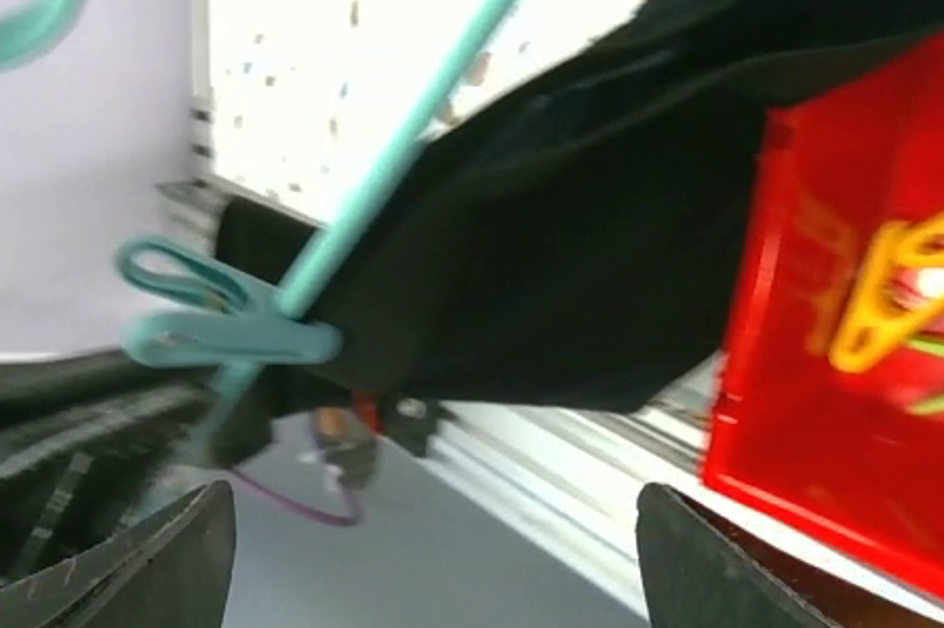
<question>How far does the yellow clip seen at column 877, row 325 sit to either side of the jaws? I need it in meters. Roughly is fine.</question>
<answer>0.16 meters to the right.</answer>
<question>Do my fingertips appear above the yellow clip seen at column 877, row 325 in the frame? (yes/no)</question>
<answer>No.</answer>
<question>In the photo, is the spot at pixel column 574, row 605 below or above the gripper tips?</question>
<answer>Below.</answer>
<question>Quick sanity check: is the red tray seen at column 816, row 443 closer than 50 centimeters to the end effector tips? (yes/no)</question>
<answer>Yes.</answer>
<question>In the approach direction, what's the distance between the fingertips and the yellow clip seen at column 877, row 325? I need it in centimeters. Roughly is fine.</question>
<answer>Approx. 13 centimeters.</answer>
